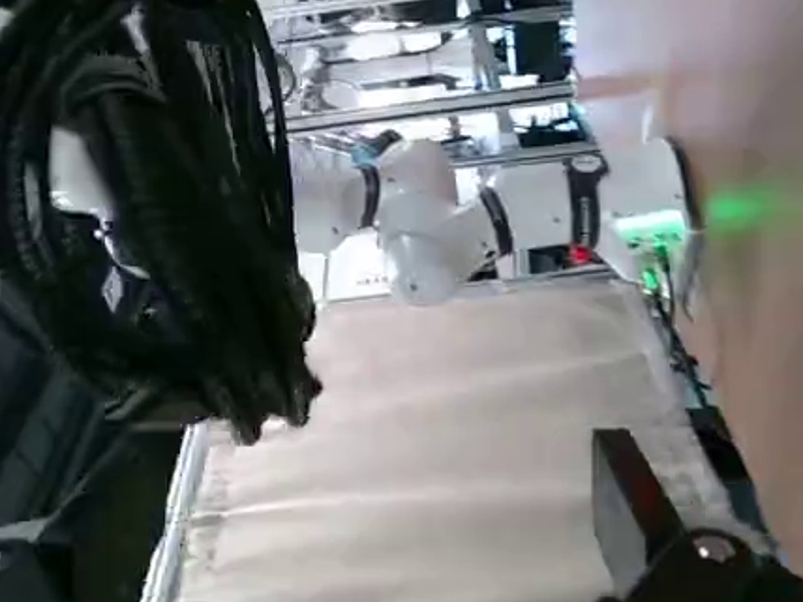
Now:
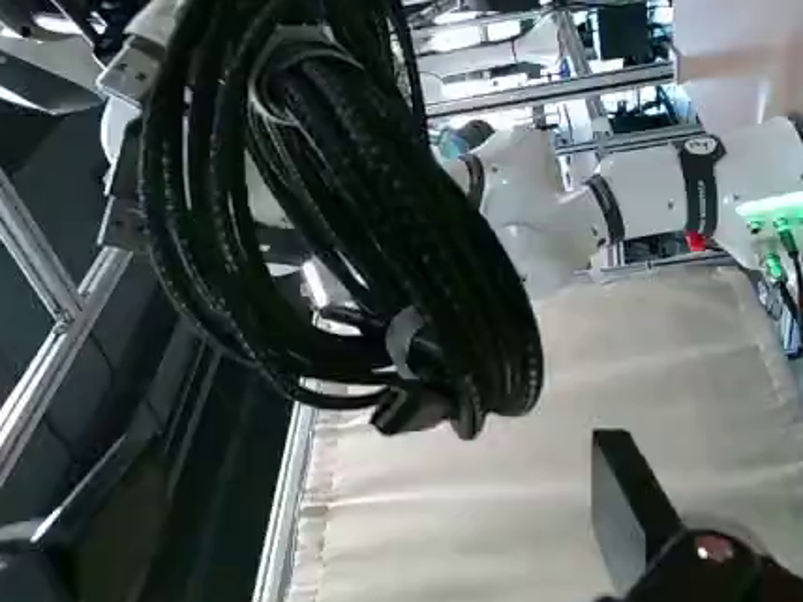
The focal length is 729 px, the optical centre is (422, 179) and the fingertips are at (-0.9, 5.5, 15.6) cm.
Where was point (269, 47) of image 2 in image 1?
[75, 76]
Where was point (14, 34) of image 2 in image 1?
out of view
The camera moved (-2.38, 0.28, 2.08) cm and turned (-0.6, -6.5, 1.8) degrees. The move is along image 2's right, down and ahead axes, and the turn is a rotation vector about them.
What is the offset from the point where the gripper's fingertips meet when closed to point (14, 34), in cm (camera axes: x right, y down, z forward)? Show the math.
In image 1: out of view, so can't triangulate
Depth by eye ≈ 31.5 cm
Right of the camera ≈ -17.8 cm
Down from the camera ≈ -6.3 cm
Offset = (right, down, depth) - fingertips = (-17.8, -6.3, 31.5) - (-0.9, 5.5, 15.6) = (-16.9, -11.8, 15.9) cm
Between the fingers? no
